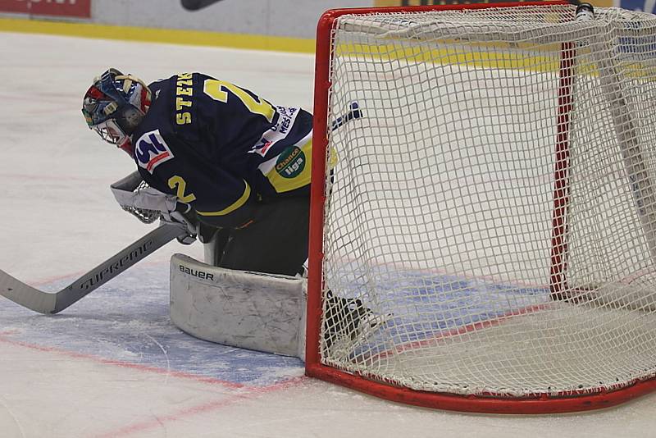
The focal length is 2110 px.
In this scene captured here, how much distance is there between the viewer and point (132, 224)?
9.49 metres

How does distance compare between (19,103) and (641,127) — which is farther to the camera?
(19,103)

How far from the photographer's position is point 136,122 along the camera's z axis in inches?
246

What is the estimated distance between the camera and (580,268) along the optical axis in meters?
6.32

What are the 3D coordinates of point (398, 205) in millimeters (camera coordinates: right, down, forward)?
(341, -65, 10141)

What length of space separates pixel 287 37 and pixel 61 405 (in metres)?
19.9

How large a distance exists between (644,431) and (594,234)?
139 cm

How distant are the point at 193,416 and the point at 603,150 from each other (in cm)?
184

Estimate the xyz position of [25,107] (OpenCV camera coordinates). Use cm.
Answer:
(-223, -82, 1559)

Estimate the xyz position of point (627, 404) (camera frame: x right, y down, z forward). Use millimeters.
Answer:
(770, 477, 5418)

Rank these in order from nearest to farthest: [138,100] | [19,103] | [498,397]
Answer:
[498,397] → [138,100] → [19,103]

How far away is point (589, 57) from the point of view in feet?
20.2

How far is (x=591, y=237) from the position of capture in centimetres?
638

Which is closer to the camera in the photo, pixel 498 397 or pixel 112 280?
pixel 498 397

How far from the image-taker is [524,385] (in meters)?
5.42

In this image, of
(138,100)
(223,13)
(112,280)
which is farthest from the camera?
(223,13)

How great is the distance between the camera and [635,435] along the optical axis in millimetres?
5008

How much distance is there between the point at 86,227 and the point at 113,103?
3166mm

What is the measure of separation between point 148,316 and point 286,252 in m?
0.52

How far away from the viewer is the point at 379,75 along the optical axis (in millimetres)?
5789

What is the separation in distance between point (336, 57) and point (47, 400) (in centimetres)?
113

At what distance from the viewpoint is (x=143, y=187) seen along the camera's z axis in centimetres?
677
